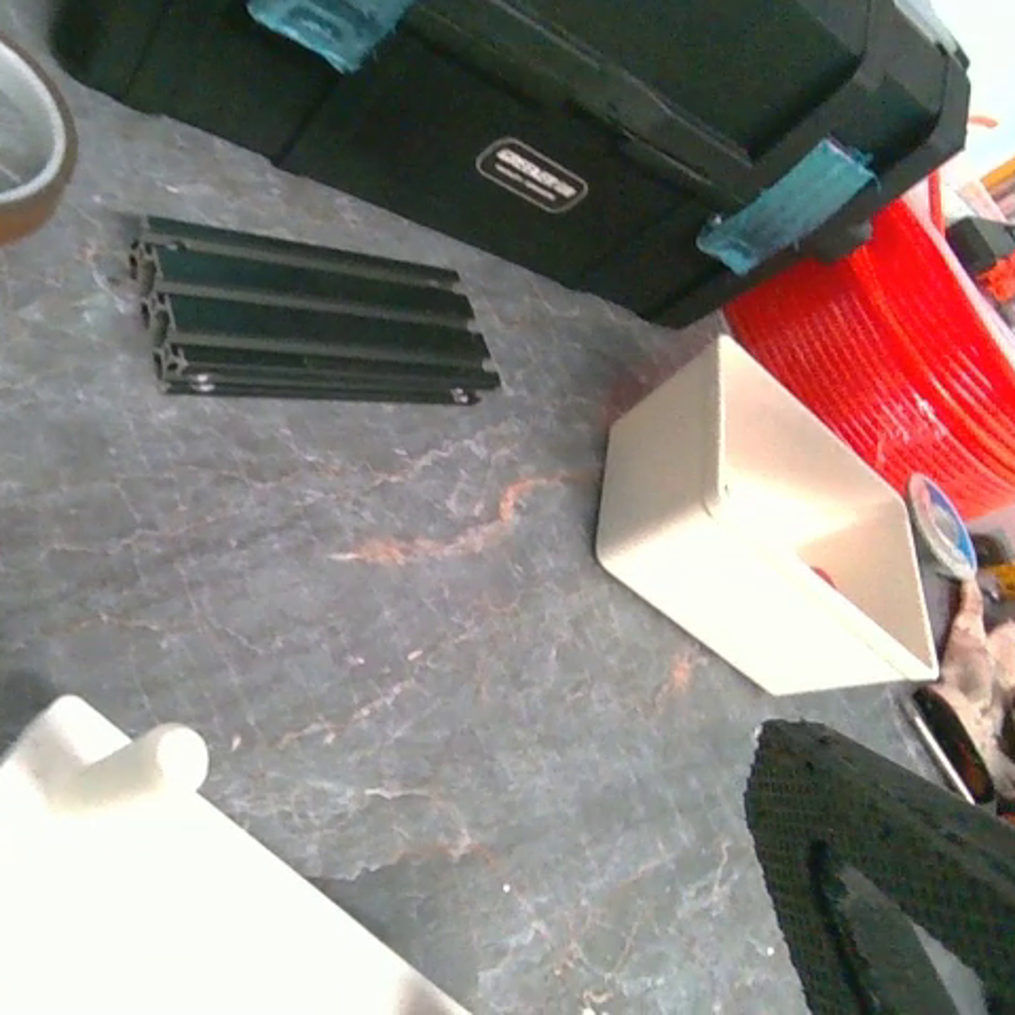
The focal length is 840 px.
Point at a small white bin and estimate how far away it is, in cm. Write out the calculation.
Position in the image: (679, 495)
Edges: (627, 414), (912, 679)
Size in the image = sqrt((912 - 627)^2 + (679 - 414)^2) = 389 px
Real size: about 16.8 cm
Depth = focal length * real size / size in the image = 840 * 16.8 / 389 = 36.3 cm
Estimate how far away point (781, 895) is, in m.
0.092
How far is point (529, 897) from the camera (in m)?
0.282
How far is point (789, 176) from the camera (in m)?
0.384
